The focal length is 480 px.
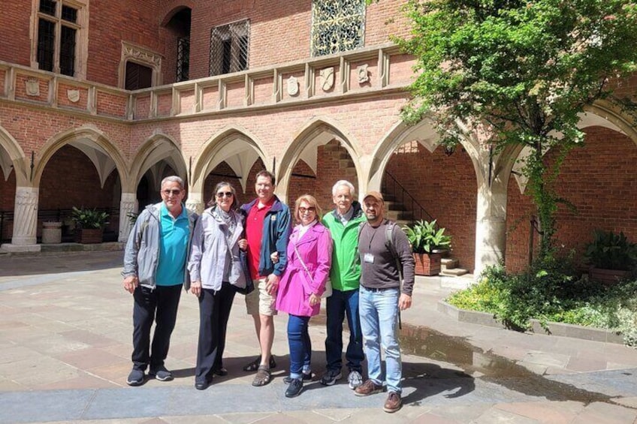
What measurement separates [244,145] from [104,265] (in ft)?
16.7

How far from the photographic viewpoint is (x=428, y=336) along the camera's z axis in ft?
19.1

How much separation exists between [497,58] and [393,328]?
3.99m

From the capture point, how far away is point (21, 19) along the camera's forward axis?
46.9 feet

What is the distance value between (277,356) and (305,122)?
290 inches

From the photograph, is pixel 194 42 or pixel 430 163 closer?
pixel 430 163

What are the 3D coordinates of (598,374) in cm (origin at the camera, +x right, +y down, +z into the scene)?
(260, 151, 448)

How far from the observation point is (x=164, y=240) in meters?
3.85

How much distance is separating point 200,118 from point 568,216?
9.52 metres

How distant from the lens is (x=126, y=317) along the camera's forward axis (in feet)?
20.3

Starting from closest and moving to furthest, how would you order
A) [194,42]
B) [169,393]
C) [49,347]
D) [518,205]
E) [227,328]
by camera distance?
[169,393] < [49,347] < [227,328] < [518,205] < [194,42]

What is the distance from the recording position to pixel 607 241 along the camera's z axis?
9.19m

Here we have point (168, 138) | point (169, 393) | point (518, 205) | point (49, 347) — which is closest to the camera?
point (169, 393)

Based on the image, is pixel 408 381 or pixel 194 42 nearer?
pixel 408 381

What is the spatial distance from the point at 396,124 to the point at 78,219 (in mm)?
10594

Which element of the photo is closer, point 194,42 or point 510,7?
point 510,7

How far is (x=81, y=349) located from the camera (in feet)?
15.5

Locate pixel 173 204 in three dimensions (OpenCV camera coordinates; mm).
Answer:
(-1161, -60, 3850)

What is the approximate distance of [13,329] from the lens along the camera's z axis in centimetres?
544

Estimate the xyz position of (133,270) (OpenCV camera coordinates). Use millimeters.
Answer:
(-1450, 459, 3773)

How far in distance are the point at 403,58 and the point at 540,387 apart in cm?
730

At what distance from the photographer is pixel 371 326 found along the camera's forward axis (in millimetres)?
3639

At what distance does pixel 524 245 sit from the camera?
37.3 ft
